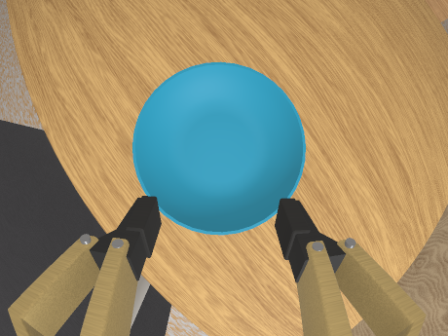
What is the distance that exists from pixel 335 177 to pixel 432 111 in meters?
0.29

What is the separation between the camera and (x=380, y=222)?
0.24 meters

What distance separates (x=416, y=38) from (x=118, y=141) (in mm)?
577

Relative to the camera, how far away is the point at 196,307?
0.722ft

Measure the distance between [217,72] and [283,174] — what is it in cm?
12.1

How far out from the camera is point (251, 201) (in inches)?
8.31

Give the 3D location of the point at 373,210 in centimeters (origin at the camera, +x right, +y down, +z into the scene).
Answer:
(20.6, 6.0, 24.1)

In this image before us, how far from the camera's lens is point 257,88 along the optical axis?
0.668ft

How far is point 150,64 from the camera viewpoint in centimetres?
21.4

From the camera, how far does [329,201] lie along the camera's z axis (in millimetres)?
234

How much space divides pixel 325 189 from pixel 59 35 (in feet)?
1.37

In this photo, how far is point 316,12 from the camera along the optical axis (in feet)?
0.77

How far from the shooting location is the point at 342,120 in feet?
0.77

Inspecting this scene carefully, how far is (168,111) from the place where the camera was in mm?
203

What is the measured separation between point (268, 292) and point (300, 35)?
1.081 ft

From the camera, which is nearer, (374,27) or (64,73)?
(64,73)

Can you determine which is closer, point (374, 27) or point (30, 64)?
point (30, 64)

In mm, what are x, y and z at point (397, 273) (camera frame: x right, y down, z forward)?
(300, 184, 250)

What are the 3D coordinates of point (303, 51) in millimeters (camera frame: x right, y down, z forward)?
(101, -148, 231)

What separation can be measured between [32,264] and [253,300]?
1.693ft
